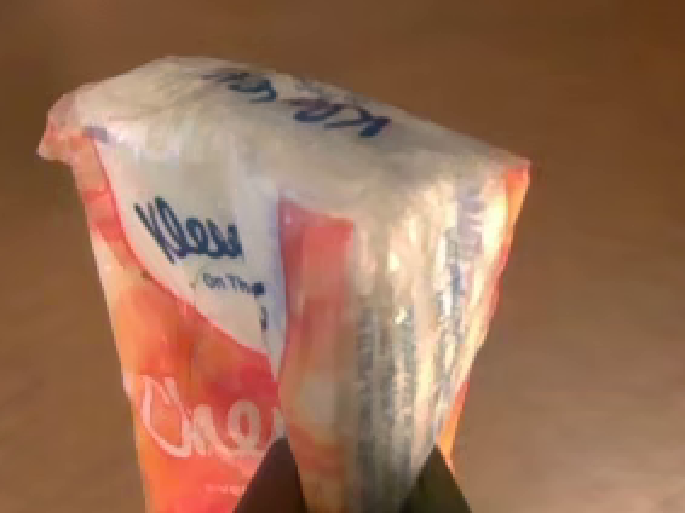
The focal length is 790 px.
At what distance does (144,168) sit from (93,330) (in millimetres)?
144

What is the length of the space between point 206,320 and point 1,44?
0.559ft

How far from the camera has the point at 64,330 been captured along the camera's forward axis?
0.236 metres

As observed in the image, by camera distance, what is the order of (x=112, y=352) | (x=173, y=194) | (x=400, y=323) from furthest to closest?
1. (x=112, y=352)
2. (x=173, y=194)
3. (x=400, y=323)

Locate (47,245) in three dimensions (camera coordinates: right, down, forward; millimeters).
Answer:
(-88, -4, 236)

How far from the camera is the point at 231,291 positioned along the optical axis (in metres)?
0.101

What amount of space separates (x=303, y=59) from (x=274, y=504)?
7.20 inches

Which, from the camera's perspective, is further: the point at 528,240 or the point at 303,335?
the point at 528,240

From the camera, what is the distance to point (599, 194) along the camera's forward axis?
24.1cm

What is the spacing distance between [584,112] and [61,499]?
0.641 ft

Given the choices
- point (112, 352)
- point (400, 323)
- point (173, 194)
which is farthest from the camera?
point (112, 352)

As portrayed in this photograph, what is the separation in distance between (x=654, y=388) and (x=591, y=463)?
3.0 cm

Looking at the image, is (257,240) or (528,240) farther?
(528,240)

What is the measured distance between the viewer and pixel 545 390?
24.0 cm

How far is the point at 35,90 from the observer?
23.7 cm

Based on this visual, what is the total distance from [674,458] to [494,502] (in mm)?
56

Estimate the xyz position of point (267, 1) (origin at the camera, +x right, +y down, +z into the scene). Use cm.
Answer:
(-2.3, -8.0, 23.9)

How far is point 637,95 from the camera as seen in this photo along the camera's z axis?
24.2cm

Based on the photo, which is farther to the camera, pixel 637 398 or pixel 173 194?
pixel 637 398

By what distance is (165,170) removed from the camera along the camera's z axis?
10.1cm

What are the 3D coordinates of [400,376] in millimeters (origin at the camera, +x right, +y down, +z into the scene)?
(6, 12, 79)

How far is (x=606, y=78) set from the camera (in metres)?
0.242

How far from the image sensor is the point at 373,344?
0.255 ft
